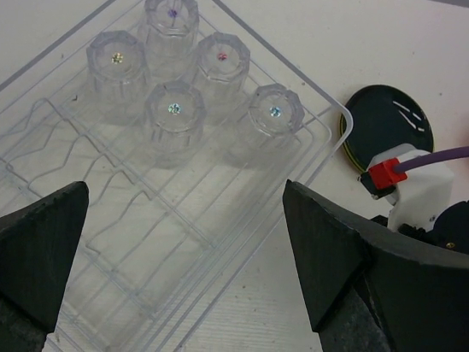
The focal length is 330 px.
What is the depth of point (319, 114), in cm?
50.1
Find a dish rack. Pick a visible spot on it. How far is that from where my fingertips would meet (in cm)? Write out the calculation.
Where the fingertips would meet: at (182, 204), depth ~ 14.8 cm
Dish rack: at (170, 236), depth ~ 43.1 cm
Forward = object depth - fingertip depth = 43.1 - 14.8 = 28.3 cm
Right of the fingertips ~ -3.2 cm
Down from the fingertips ~ 8.8 cm
Total distance = sqrt(forward**2 + right**2 + down**2) = sqrt(28.3**2 + (-3.2)**2 + 8.8**2) = 29.8 cm
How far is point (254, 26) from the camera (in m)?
0.523
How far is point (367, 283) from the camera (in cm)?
7.8
